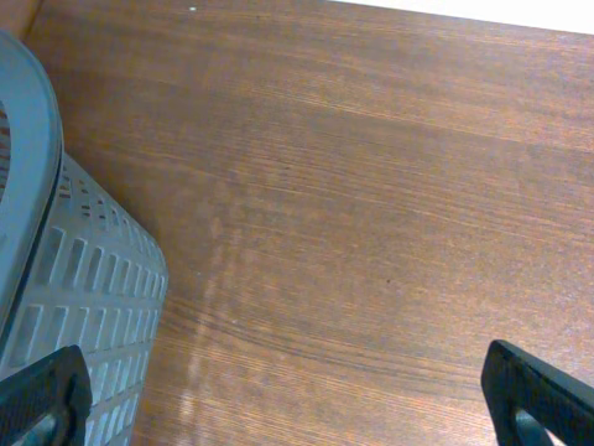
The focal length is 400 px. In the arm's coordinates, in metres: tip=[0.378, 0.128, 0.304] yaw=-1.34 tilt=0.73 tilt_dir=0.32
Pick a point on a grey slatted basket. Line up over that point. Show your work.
Grey slatted basket: at (30, 276)
Going straight down, the gripper lands at: (314, 344)
Gap right in the image: about -0.103 m
Gap up in the image: about 0.028 m
Image right, in the arm's axes = (cos(yaw), sin(yaw)) = (cos(-1.34), sin(-1.34)) = (0.229, -0.973)
Image up, in the arm's axes = (-sin(yaw), cos(yaw)) = (0.973, 0.229)
Move = gap right * image right + gap up * image up = -0.103 * (0.229, -0.973) + 0.028 * (0.973, 0.229) = (0.004, 0.107) m
Goal = tip + move = (0.378, 0.128) + (0.004, 0.107) = (0.382, 0.235) m
Length of the move = sqrt(0.004^2 + 0.107^2) = 0.107 m
Lined up before moving (within 0.02 m)? 0.107 >= 0.02, so no
